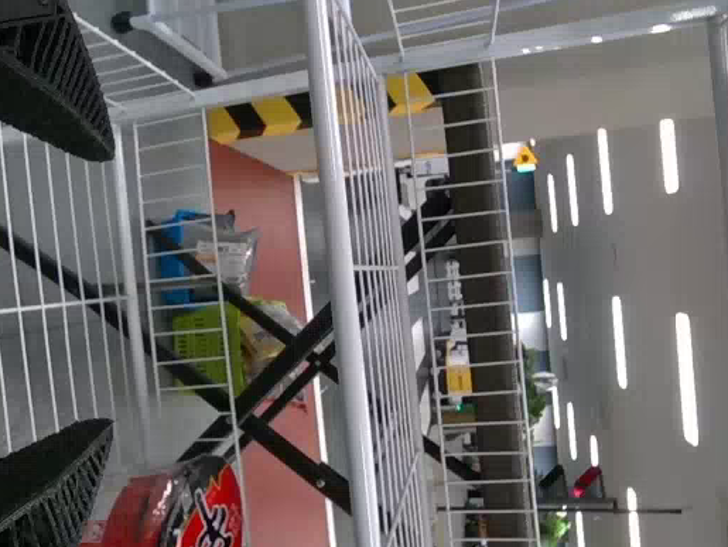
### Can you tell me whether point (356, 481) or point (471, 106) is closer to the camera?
point (356, 481)

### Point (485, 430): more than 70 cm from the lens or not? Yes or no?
No.

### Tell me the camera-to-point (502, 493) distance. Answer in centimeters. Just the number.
49.0

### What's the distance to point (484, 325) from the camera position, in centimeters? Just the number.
49.3

